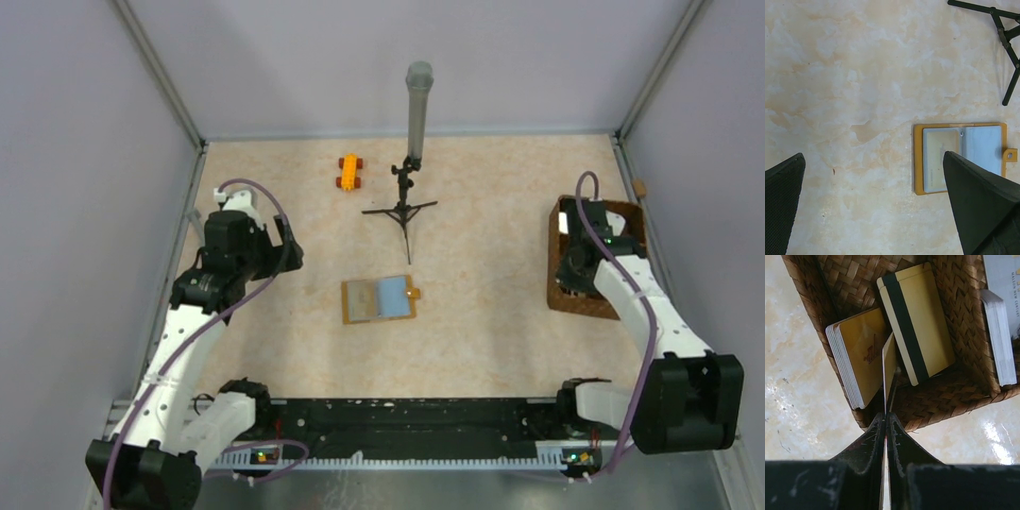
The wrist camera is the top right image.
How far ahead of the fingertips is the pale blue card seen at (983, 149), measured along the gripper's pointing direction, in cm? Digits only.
12.4
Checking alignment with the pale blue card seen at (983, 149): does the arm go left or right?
right
